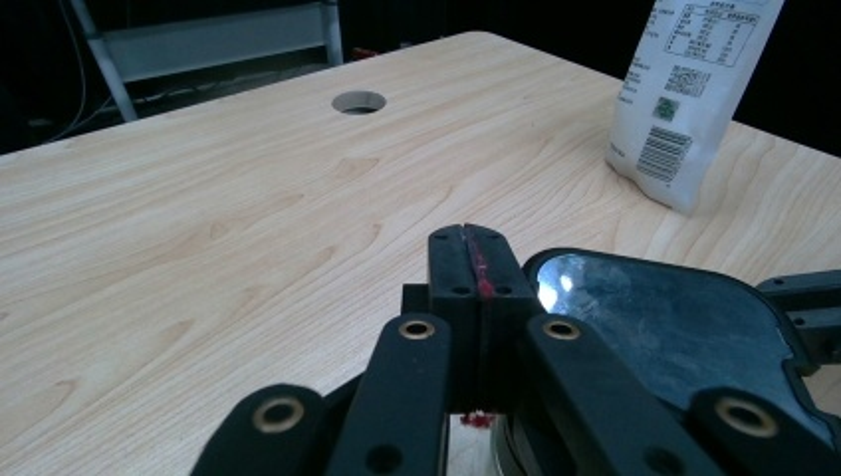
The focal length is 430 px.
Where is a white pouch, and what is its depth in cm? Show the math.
Position in the image: (705, 36)
Edges: (633, 63), (734, 107)
Size in the image = √((734 - 633)² + (107 - 63)²) = 110 px
True size ≈ 6.7 cm
Depth = focal length · true size / size in the image = 430 · 6.7 / 110 = 26.2 cm
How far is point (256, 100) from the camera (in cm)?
39.4
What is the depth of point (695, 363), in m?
0.085
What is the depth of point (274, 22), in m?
1.452
